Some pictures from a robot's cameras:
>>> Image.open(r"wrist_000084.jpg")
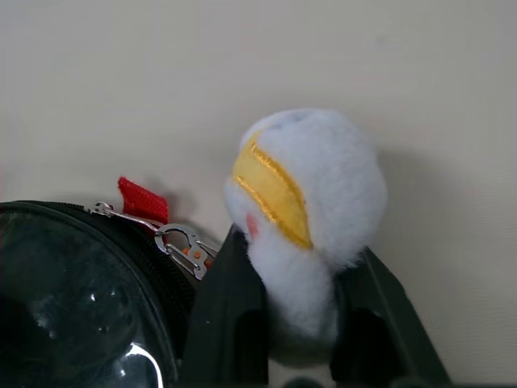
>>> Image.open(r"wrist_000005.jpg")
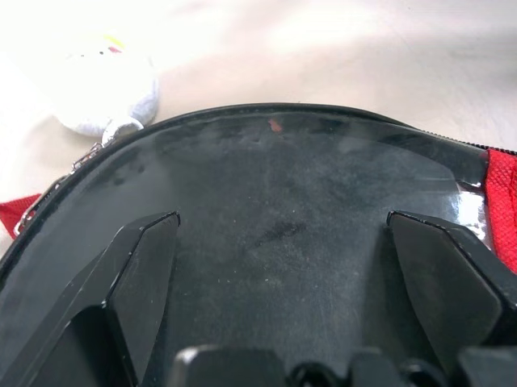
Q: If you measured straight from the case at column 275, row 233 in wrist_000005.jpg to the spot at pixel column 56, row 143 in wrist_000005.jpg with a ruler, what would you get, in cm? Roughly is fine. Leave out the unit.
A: 14
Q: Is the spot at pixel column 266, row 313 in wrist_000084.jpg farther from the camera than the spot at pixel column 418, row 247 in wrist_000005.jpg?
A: no
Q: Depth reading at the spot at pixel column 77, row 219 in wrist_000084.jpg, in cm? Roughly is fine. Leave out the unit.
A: 11
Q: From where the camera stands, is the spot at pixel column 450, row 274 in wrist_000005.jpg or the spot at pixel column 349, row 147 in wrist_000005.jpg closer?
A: spot at pixel column 450, row 274 in wrist_000005.jpg
